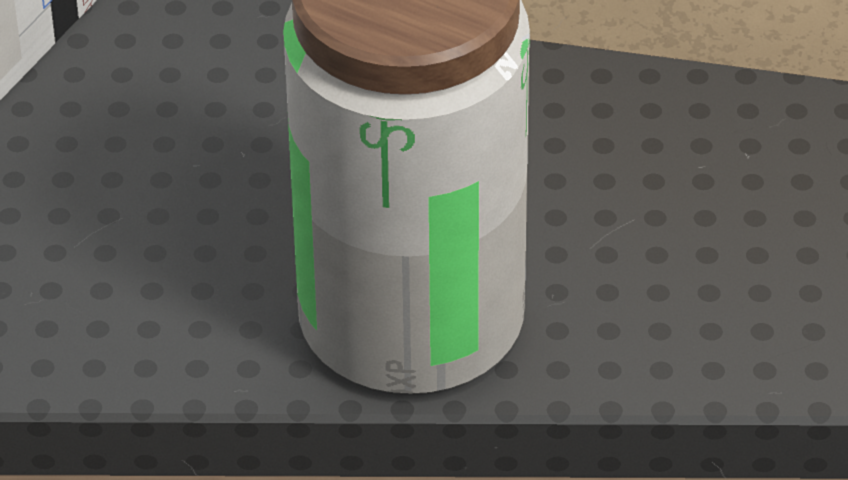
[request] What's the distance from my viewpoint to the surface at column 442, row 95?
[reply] Approximately 1022 mm.
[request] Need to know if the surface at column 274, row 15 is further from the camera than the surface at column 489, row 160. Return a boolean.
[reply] True
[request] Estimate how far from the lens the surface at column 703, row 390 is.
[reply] Approximately 1117 mm.
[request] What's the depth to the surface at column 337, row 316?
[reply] Approximately 1094 mm.
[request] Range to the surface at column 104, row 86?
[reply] Approximately 1206 mm.
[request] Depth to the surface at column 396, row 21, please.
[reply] Approximately 1018 mm.
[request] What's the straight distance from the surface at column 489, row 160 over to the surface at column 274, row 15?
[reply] Approximately 201 mm.
